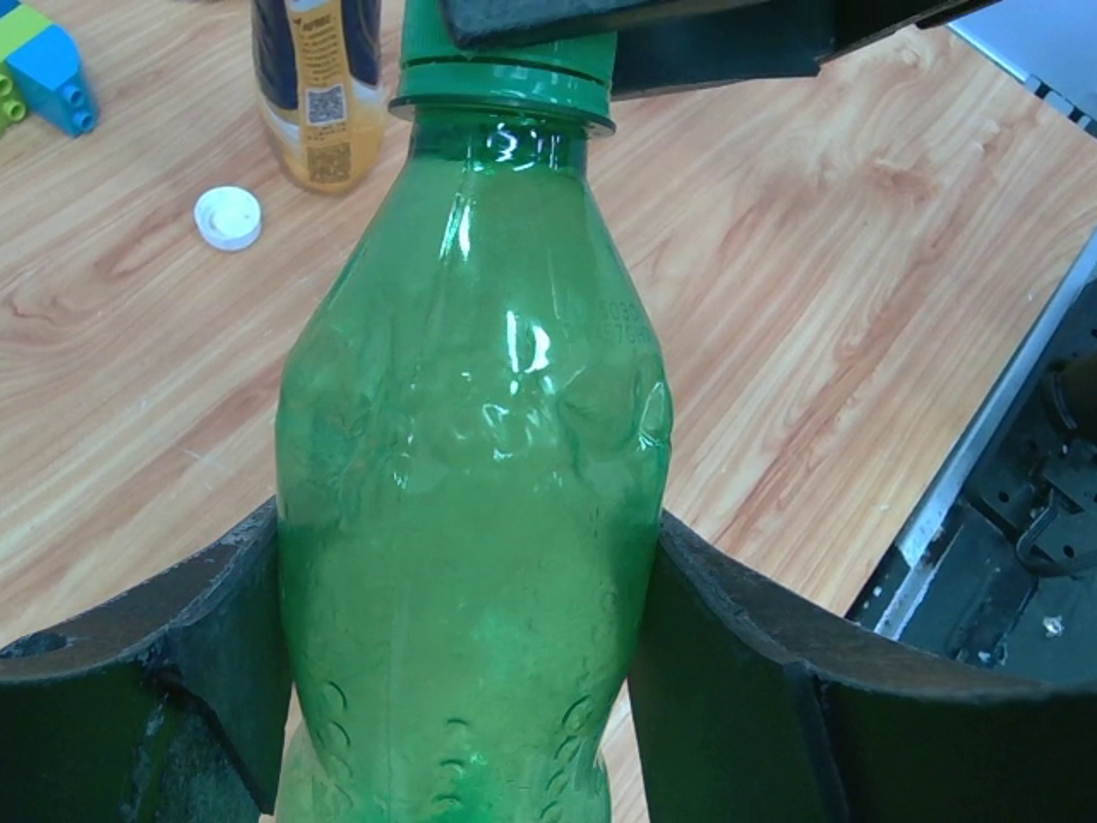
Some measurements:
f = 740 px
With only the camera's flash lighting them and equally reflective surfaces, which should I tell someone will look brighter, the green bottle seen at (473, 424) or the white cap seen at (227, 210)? The green bottle.
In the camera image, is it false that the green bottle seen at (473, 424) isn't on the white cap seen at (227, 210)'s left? No.
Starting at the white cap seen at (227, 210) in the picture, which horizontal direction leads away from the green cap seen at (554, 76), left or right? Left.
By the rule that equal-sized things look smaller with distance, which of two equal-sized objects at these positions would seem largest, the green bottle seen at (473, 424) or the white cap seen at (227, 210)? The green bottle.
